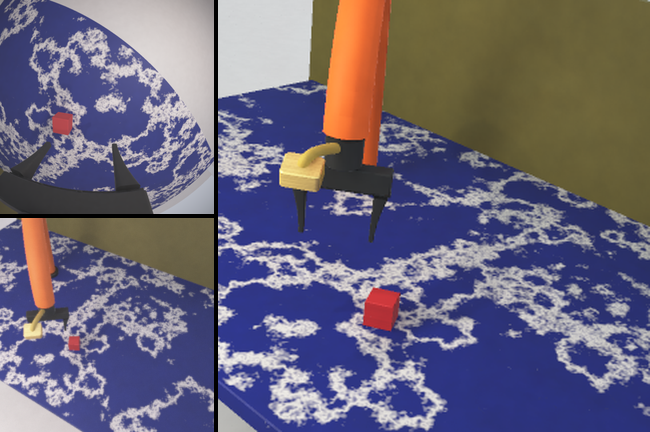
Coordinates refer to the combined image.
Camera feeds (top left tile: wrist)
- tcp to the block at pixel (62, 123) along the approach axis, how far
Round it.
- 10cm ahead.
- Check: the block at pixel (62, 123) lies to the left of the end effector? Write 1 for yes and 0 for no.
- 1
